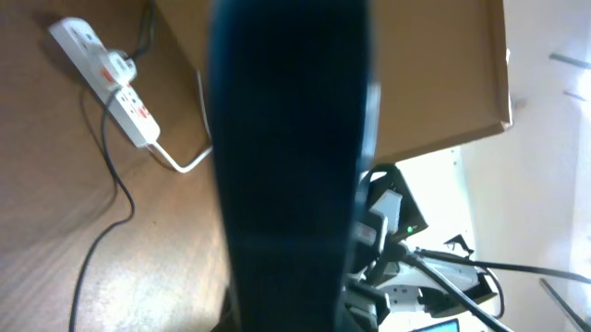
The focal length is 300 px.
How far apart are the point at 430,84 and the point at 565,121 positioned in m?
2.51

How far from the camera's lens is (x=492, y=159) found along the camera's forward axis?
267.5 centimetres

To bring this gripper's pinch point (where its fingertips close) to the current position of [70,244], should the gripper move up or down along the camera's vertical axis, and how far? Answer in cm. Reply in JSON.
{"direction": "down", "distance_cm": 5.7}

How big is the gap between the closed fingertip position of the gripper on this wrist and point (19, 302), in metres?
0.33

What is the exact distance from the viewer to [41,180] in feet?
1.11

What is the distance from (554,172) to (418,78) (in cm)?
271.2

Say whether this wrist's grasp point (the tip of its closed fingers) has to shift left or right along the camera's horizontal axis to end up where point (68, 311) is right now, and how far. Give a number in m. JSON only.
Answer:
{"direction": "left", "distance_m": 0.243}

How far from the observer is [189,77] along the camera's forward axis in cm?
80.5

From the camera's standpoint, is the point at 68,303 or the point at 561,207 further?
the point at 561,207

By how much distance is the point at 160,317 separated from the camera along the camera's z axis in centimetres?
42.9

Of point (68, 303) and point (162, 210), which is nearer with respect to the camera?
point (68, 303)

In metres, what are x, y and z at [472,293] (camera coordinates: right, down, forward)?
(0.246, 0.177, 0.414)

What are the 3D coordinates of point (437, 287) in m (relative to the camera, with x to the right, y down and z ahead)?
(0.189, 0.161, 0.399)

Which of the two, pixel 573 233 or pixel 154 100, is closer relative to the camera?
pixel 154 100

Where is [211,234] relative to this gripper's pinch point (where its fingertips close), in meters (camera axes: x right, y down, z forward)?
(-0.180, 0.111, 0.542)

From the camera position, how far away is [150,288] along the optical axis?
43.4cm

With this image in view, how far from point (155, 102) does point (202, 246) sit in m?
0.31

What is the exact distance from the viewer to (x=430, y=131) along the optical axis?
889 millimetres

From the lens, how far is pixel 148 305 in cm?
41.8

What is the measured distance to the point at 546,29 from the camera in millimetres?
2241

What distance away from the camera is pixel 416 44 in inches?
30.15

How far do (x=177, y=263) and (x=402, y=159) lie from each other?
0.71 metres

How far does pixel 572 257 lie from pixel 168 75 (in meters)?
3.93

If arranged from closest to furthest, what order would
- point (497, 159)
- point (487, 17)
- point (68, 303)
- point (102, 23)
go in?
1. point (68, 303)
2. point (102, 23)
3. point (487, 17)
4. point (497, 159)

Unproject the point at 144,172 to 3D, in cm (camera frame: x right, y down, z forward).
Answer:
(-25.7, 1.0, 50.5)

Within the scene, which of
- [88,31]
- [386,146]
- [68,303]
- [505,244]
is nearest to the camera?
[68,303]

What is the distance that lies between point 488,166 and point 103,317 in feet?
10.11
